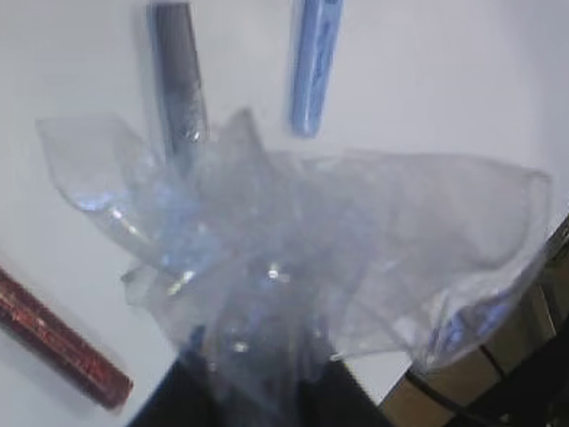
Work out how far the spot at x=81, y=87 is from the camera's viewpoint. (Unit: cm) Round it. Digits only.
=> 25
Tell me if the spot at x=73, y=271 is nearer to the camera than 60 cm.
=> yes
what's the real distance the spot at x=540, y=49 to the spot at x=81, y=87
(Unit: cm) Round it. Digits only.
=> 30
